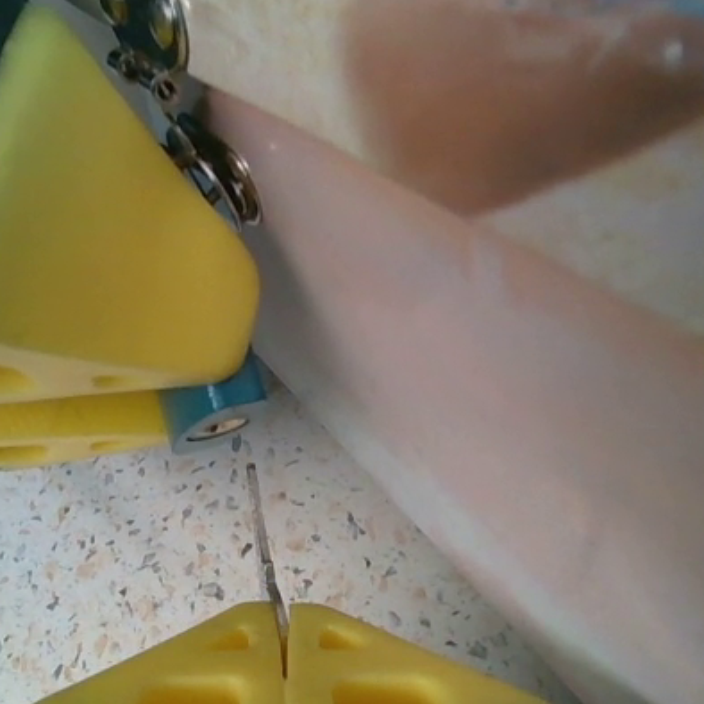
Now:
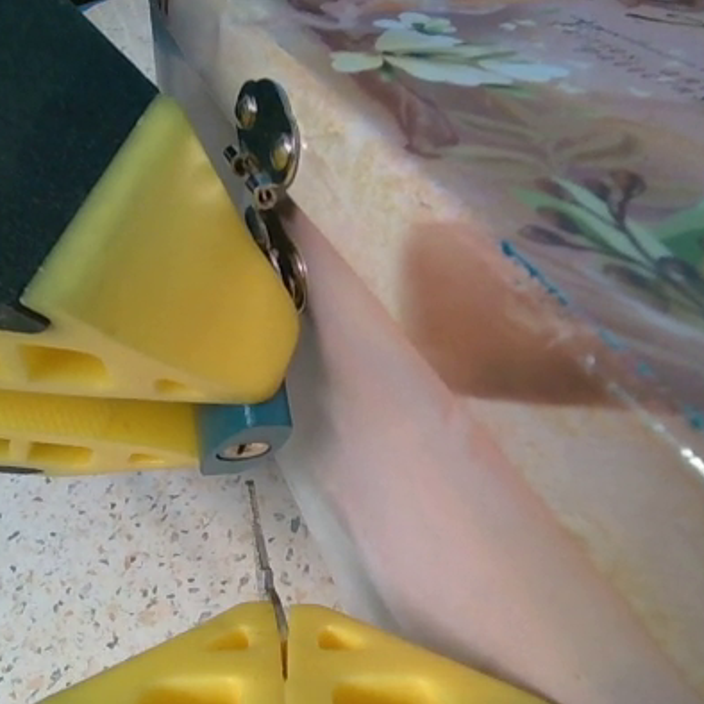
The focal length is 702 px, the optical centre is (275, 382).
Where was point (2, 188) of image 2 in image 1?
moved
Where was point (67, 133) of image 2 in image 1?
moved
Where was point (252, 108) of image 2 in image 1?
moved
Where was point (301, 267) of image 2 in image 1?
moved
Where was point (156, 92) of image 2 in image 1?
moved
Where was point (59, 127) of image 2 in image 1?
moved
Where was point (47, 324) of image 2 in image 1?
moved
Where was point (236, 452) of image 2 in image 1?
moved
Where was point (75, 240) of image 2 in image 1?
moved
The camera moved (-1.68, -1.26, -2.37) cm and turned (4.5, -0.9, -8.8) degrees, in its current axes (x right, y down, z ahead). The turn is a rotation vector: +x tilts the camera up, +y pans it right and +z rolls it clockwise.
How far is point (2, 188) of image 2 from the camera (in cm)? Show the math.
Match in image 1: it moved, so can't triangulate
Depth ≈ 7.1 cm
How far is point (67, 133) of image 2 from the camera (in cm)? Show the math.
Match in image 1: it moved, so can't triangulate
Depth ≈ 7.6 cm
